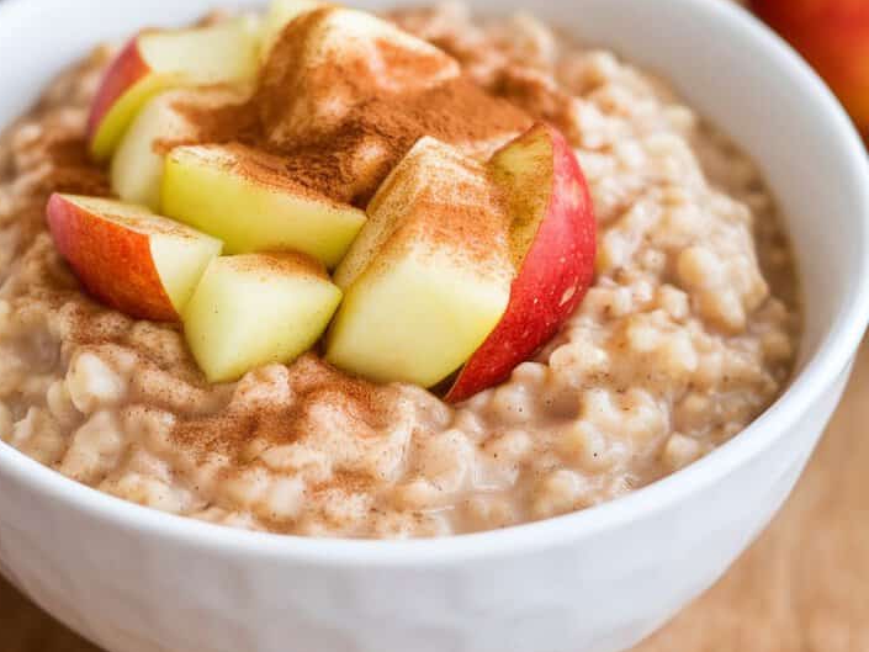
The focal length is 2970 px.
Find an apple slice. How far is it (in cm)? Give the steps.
Pixel: (535, 254)
Opposite edges: (505, 377), (558, 132)
Size in the image = sqrt((558 - 505)^2 + (377 - 132)^2) = 251 px
Actual size: about 3.7 cm
Depth = focal length * actual size / size in the image = 2970 * 3.7 / 251 = 43.8 cm
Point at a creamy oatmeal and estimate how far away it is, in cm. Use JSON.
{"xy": [344, 429], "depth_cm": 42.3}
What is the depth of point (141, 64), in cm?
48.0
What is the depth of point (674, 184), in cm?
47.2
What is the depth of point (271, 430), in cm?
42.4
